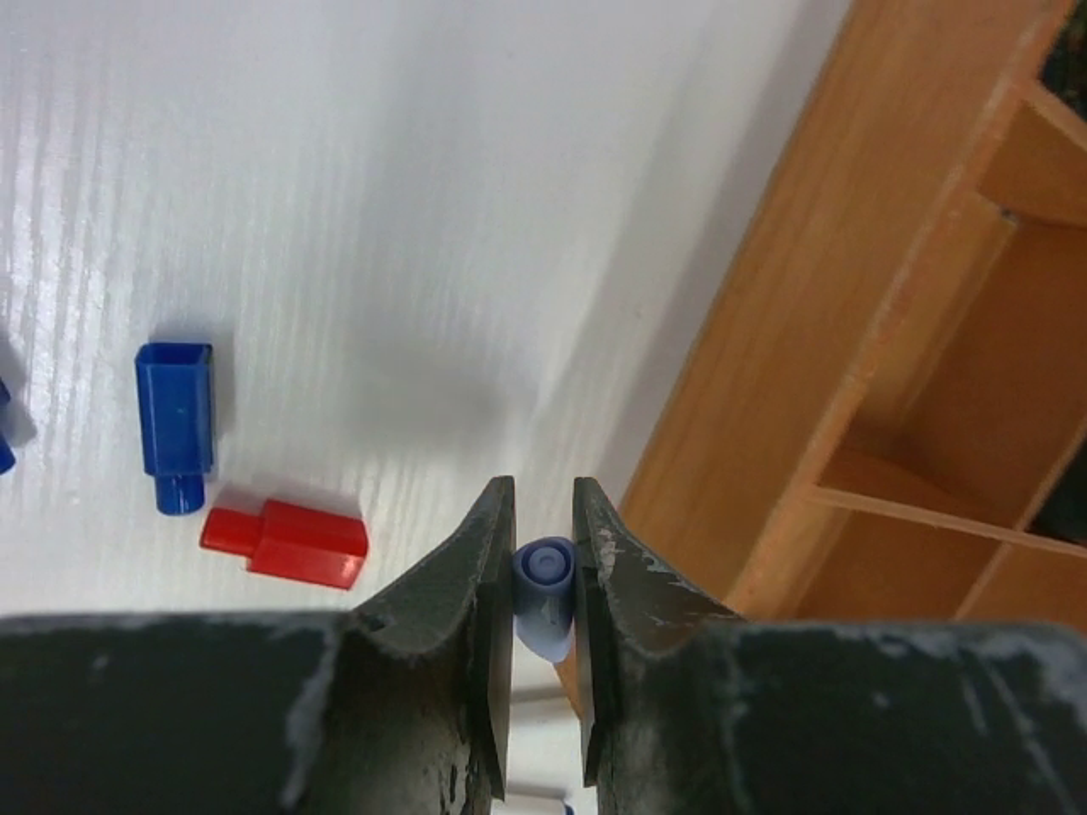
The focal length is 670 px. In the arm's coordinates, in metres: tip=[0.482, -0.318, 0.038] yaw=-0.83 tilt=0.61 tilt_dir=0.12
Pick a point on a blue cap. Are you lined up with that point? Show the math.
Blue cap: at (172, 369)
Where the gripper would land if lowered straight down: (516, 458)
Gap right in the image ≈ -0.069 m
Gap up in the image ≈ 0.036 m
Image right, in the arm's axes = (cos(yaw), sin(yaw)) = (cos(-0.83), sin(-0.83)) = (0.675, -0.738)
Image up, in the arm's axes = (-sin(yaw), cos(yaw)) = (0.738, 0.675)
Move = gap right × image right + gap up × image up = -0.069 × (0.675, -0.738) + 0.036 × (0.738, 0.675) = (-0.020, 0.075) m
Goal = tip + move = (0.482, -0.318) + (-0.020, 0.075) = (0.462, -0.243) m
Length of the move = √((-0.020)² + 0.075²) = 0.078 m
Lined up (within 0.02 m)? 0.078 ≥ 0.02, so no
